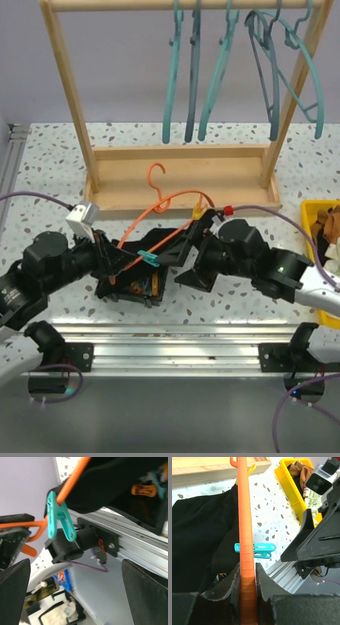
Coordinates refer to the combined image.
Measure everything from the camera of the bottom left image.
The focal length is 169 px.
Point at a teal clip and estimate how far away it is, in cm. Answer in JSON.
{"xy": [58, 517], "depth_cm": 17.1}
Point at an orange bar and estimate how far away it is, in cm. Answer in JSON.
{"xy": [78, 469], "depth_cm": 13.9}
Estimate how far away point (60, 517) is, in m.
0.172
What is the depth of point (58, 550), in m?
0.434
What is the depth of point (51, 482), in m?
0.682
